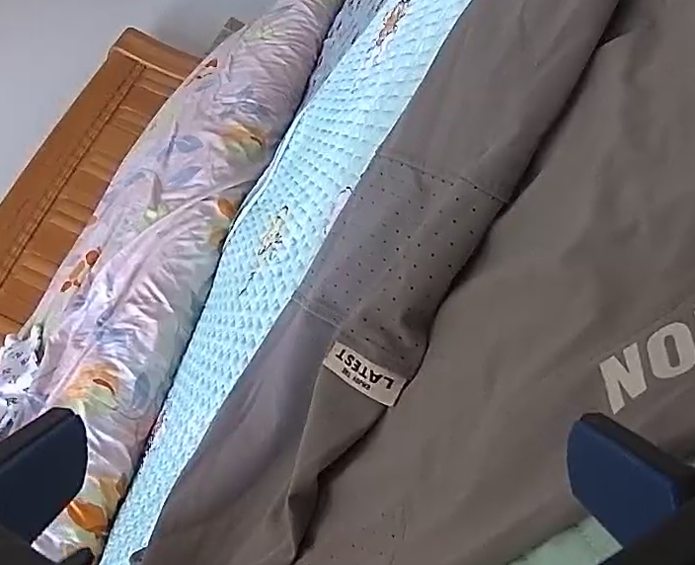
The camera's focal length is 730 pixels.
Q: Give the pixel coordinates of a rolled floral duvet.
A: (152, 211)
Q: Locate a wooden headboard and estimate the distance from the camera (metres).
A: (34, 231), 1.675 meters
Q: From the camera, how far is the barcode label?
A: I can't spot any barcode label.
